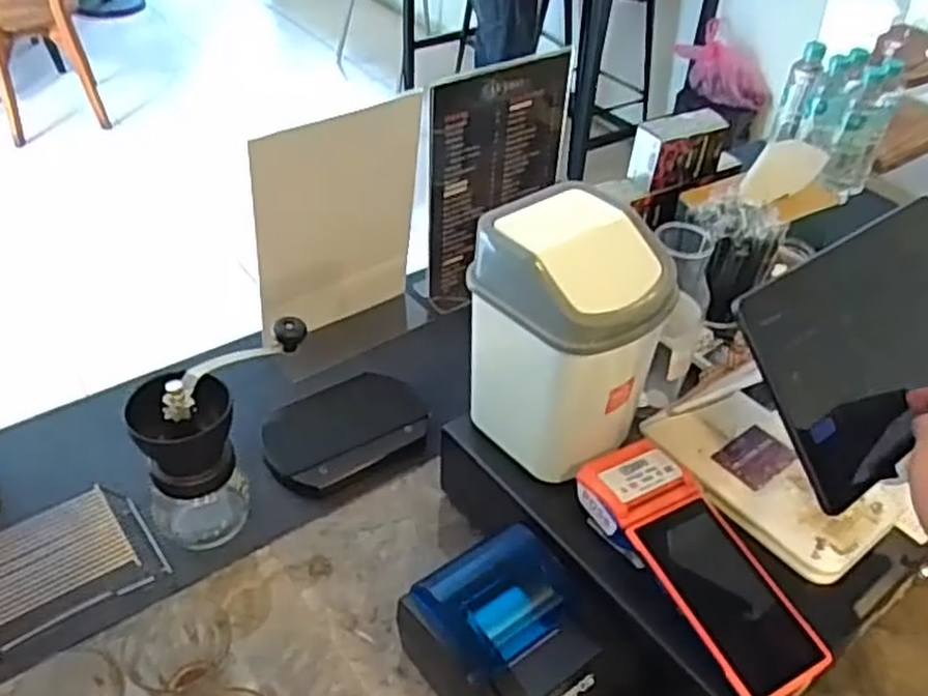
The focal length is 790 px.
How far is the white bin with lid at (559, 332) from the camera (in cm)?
68.0
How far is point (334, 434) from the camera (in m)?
0.841
